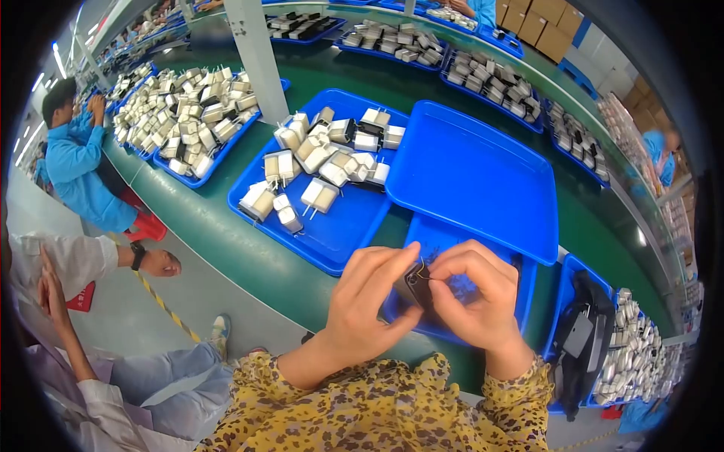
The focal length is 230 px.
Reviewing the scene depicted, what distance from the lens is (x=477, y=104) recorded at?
1.893ft

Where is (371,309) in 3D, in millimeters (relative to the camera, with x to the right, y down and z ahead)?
(9, 64, 177)

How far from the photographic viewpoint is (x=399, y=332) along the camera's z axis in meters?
0.204

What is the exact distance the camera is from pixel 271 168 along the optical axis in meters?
0.340

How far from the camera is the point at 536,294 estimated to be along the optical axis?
306mm

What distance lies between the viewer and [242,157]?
42.8 cm

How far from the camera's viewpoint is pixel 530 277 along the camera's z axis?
319 millimetres

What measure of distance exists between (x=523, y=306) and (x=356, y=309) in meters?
0.317

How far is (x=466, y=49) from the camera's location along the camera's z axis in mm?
788

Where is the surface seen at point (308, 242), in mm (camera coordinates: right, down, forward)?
(-80, 21, 351)

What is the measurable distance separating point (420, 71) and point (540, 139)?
0.470 meters

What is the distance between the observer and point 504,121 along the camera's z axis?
1.838 feet

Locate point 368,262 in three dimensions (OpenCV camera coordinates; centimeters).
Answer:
(0.7, 2.9, 19.8)

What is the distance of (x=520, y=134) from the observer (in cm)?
54.7
